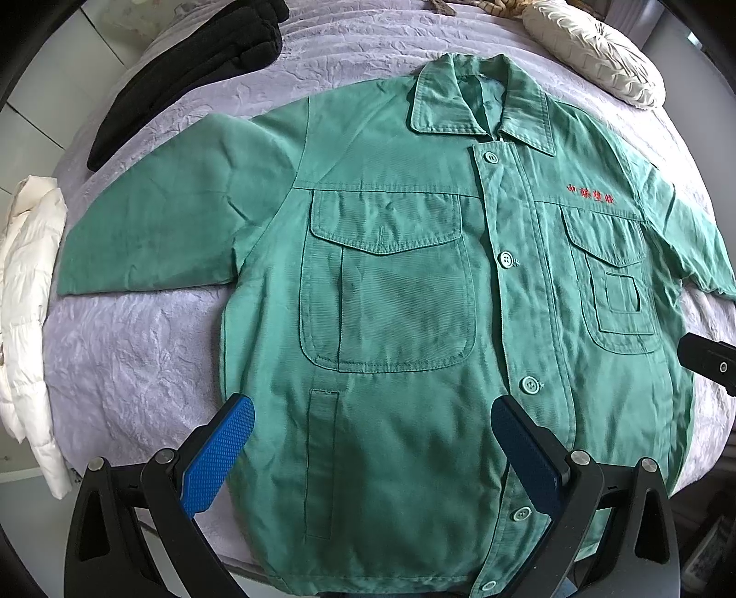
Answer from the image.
How far is the point at (x=238, y=347) from the point at (x=342, y=399) in m? Return JSON. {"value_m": 0.089}
I'd like the distance from the camera to the point at (x=342, y=399). In m, please. Return JSON. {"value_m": 0.192}
Tell me the distance from the viewpoint to the point at (x=385, y=435). In m, please. Return JSON. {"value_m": 0.177}
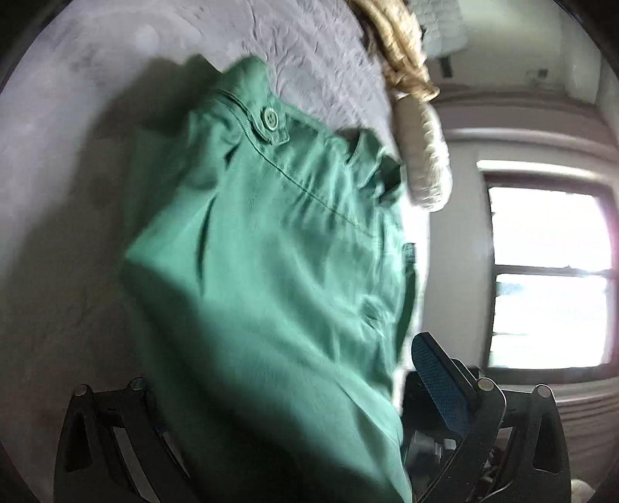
How far is the point at (x=126, y=173) from the point at (x=470, y=146) in m? Return JSON. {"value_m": 1.937}
I'd like the distance from the camera to the point at (x=480, y=213). In m, please. Return JSON. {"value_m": 1.295}
Tell me the distance from the viewpoint to the point at (x=470, y=146). In m, please. Return JSON. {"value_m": 1.308}
